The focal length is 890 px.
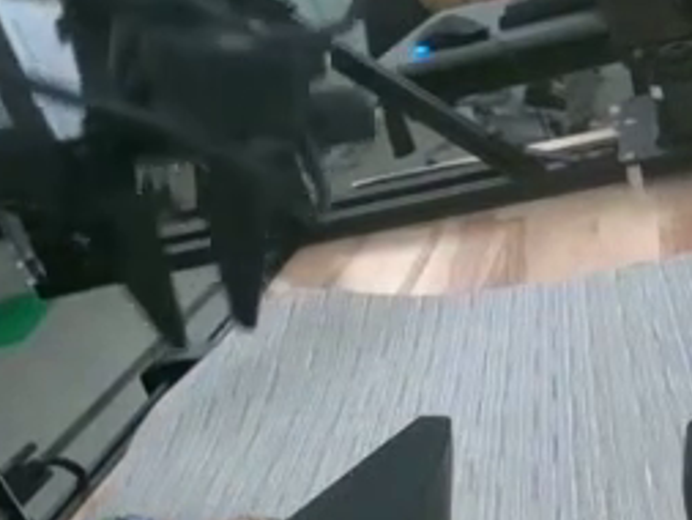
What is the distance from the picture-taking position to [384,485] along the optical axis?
0.276 ft

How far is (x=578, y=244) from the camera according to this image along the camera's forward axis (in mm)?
621

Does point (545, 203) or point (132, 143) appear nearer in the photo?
point (132, 143)

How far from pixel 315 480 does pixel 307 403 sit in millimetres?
85

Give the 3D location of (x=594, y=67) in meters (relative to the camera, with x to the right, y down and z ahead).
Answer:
(0.328, -0.254, 1.145)

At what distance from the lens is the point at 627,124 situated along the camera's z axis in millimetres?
752

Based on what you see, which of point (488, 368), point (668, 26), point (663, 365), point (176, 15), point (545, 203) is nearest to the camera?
point (176, 15)

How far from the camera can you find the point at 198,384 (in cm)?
59.2

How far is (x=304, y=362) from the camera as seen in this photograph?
0.573m

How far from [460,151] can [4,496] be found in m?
0.521

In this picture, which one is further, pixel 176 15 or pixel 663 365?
pixel 663 365

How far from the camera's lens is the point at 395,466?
8.9 centimetres

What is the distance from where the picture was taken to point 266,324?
656 mm

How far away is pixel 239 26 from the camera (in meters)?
0.331

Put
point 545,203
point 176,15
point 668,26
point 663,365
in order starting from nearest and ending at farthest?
point 176,15 < point 663,365 < point 668,26 < point 545,203

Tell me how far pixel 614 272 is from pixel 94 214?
33.3 cm

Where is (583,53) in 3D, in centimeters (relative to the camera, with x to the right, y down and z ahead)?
(31.2, -27.0, 113.8)

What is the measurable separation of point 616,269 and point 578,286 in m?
0.029

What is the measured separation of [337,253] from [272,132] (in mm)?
407

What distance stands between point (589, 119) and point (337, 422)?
471mm

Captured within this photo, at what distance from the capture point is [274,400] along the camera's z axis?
536 mm

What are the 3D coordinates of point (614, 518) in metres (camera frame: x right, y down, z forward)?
(0.107, 0.103, 0.339)

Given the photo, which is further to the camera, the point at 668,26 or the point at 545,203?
the point at 545,203
